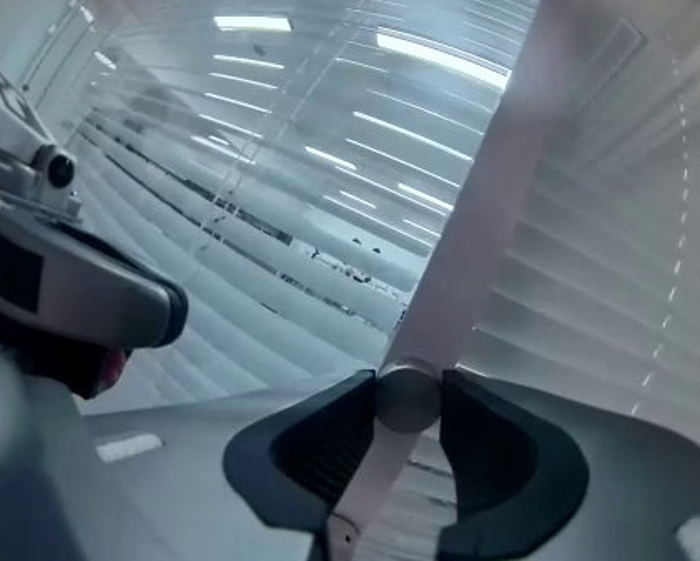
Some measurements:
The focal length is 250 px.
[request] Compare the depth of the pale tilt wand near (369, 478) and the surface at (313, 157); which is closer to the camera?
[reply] pale tilt wand near (369, 478)
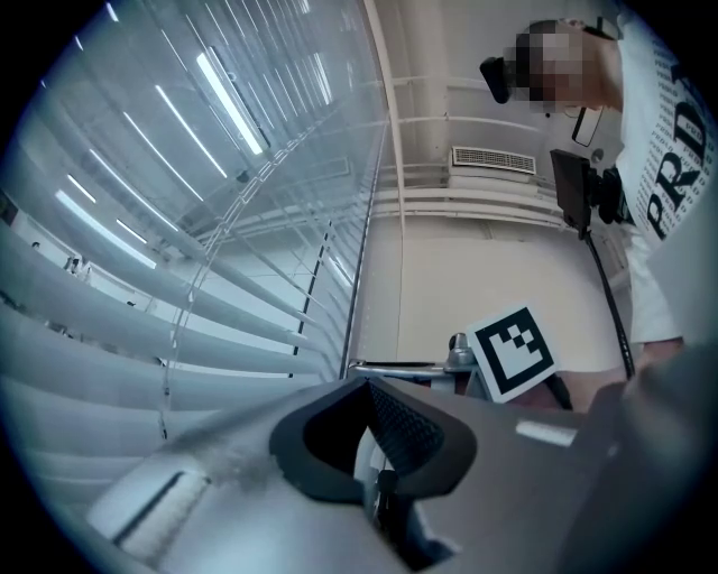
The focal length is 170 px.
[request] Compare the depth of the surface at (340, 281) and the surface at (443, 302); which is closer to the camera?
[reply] surface at (340, 281)
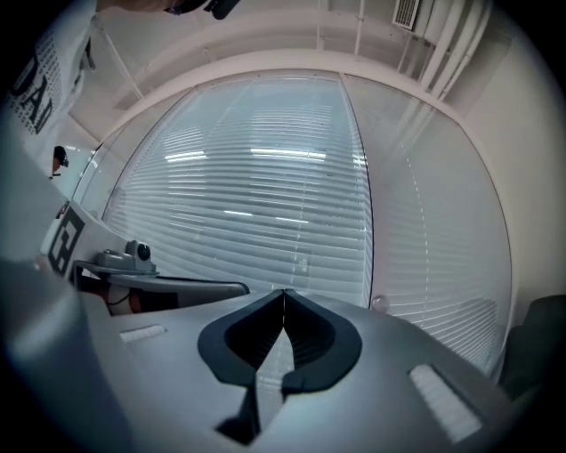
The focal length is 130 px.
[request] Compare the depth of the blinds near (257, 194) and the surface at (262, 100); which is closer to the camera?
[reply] blinds near (257, 194)
